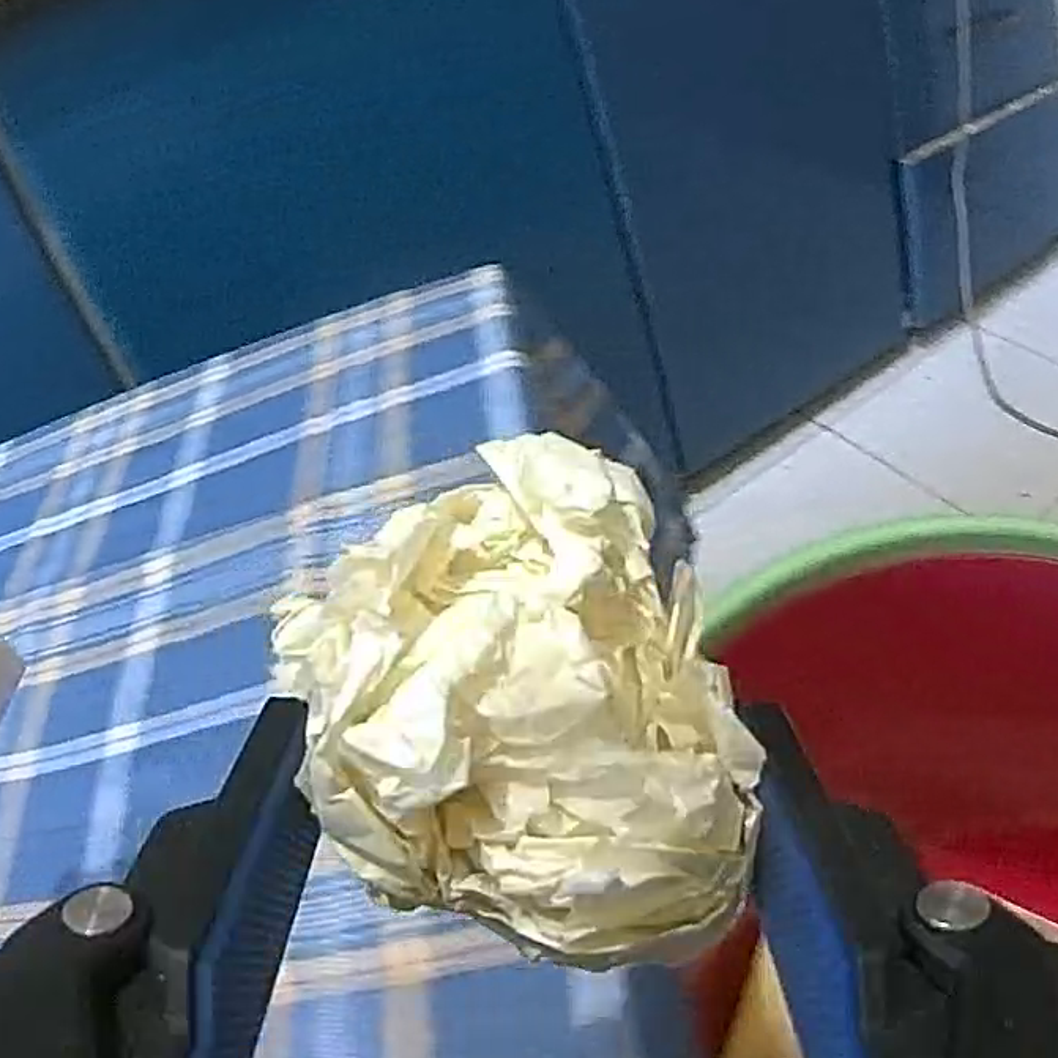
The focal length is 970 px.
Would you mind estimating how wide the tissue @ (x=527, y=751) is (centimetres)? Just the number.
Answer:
4.5
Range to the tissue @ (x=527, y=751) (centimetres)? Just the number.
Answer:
9.5
